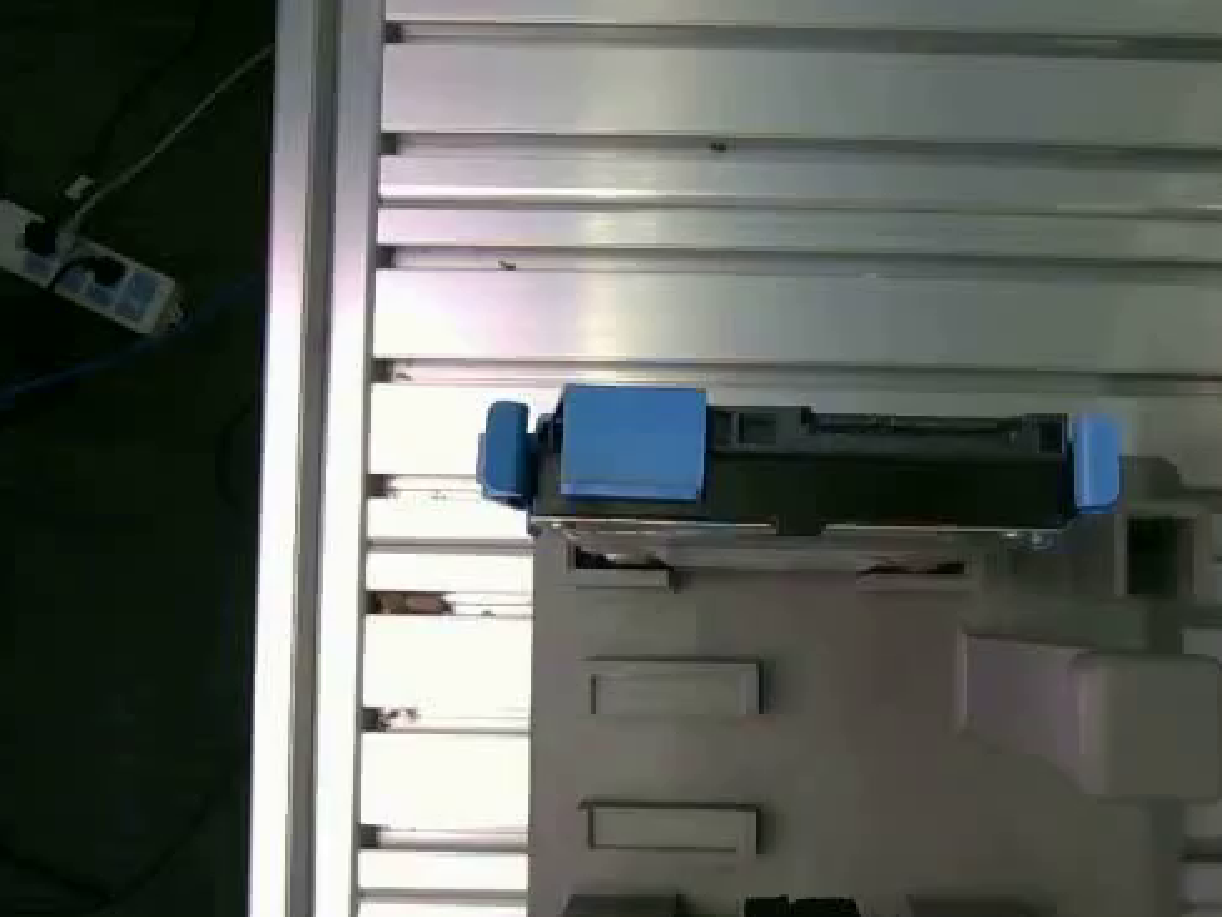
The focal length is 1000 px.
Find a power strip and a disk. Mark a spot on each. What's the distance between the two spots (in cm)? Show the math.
Power strip: pixel (73, 254), depth ≈ 114.7 cm
Disk: pixel (800, 467), depth ≈ 18.5 cm
Difference in the image plane ≈ 85.2 cm
Depth difference = 114.7 - 18.5 = 96.2 cm
Total distance = √(difference in the image plane² + depth difference²) = √(85.2² + 96.2²) = 128.5 cm
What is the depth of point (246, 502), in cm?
117.1
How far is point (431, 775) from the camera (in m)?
0.34
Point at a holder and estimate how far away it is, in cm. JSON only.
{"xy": [937, 782], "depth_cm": 33.0}
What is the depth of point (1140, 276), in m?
0.34
